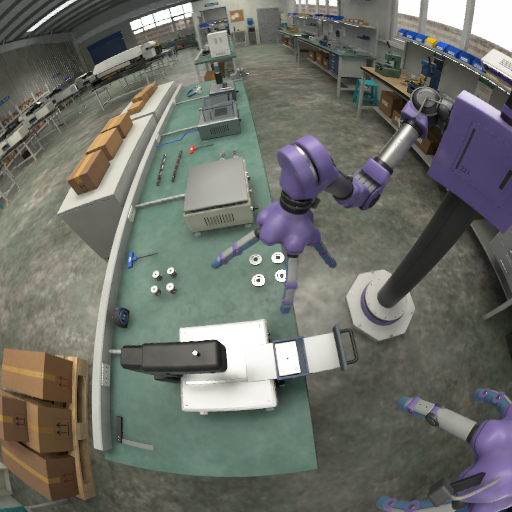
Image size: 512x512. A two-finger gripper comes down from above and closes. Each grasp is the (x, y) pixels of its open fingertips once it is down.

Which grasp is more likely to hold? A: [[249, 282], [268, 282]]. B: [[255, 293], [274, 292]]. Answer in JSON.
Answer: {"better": "A", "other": "misses"}

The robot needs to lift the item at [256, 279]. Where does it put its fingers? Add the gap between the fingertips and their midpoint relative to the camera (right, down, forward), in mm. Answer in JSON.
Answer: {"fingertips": [[250, 282], [268, 280]], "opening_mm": 64, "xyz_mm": [11, 89, 818]}

